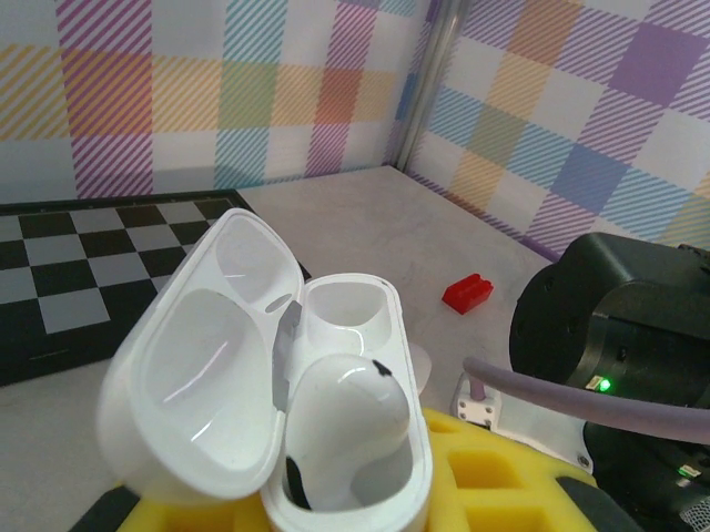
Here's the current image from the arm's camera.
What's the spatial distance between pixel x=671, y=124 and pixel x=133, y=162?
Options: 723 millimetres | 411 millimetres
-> 723 millimetres
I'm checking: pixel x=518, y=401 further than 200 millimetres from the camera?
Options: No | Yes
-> Yes
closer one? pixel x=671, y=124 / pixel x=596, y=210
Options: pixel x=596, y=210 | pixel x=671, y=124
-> pixel x=671, y=124
